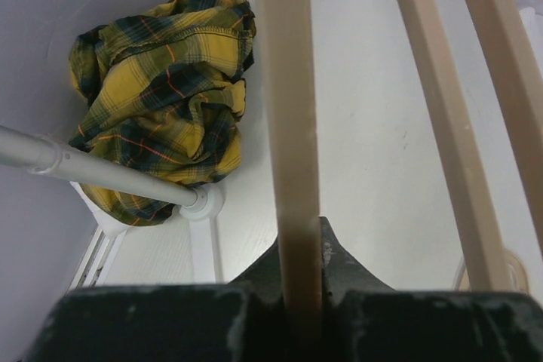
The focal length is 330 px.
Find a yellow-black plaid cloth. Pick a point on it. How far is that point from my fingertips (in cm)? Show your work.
Where the fingertips would meet: at (308, 223), depth: about 14.9 cm
Yellow-black plaid cloth: at (160, 63), depth: about 36.5 cm
Ahead = object depth - fingertip depth = 36.5 - 14.9 = 21.6 cm
Right of the fingertips: about -17.0 cm
Down from the fingertips: about -15.2 cm
Straight-line distance = sqrt(ahead^2 + right^2 + down^2) = sqrt(21.6^2 + (-17.0)^2 + (-15.2)^2) = 31.4 cm
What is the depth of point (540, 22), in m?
0.466
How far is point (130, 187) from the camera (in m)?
0.297
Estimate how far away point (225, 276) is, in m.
0.445
